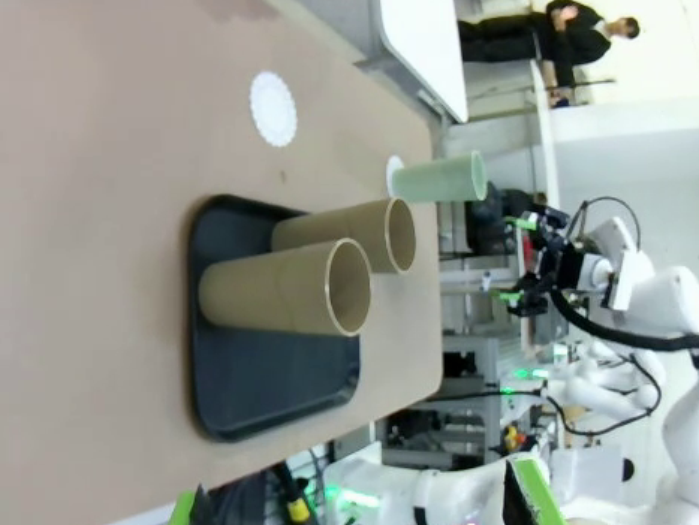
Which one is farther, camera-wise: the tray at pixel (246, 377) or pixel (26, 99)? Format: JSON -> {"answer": "tray at pixel (246, 377)"}
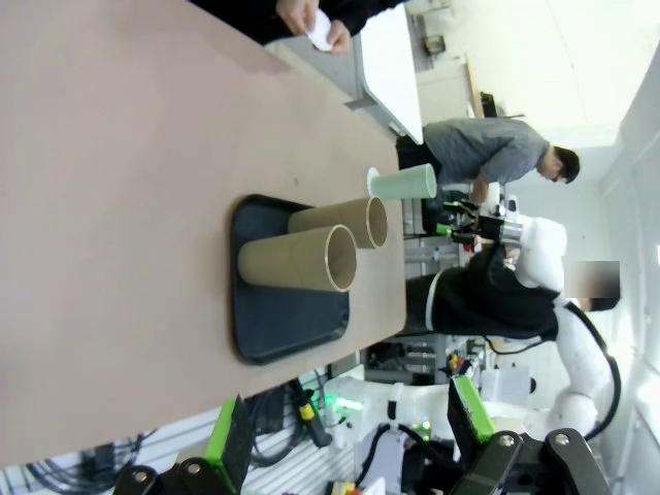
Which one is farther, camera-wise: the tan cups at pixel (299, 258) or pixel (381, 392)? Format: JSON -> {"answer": "pixel (381, 392)"}
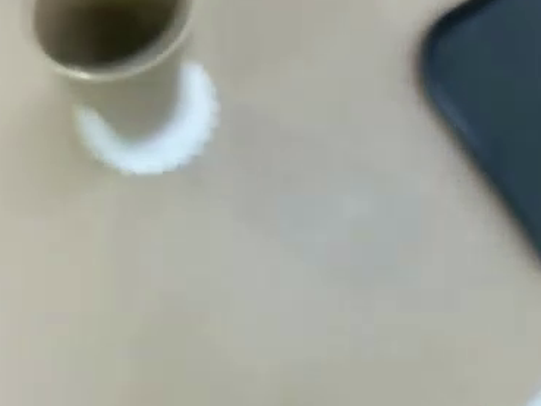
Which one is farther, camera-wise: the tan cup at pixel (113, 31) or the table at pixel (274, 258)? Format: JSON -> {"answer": "table"}
